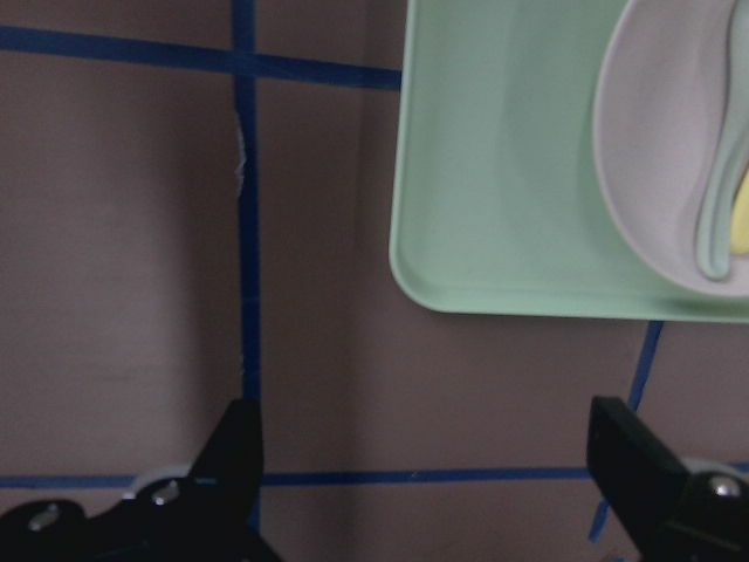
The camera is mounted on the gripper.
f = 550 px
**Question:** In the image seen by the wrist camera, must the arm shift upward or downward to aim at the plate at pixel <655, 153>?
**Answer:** up

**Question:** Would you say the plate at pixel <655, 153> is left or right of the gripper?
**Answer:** right

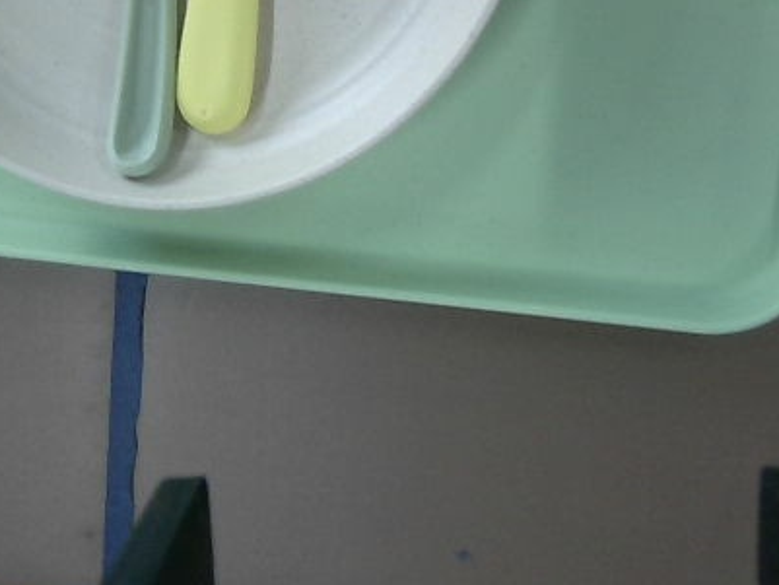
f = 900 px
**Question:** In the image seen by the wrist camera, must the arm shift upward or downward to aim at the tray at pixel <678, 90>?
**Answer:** up

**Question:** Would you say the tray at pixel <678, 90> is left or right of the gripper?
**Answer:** right

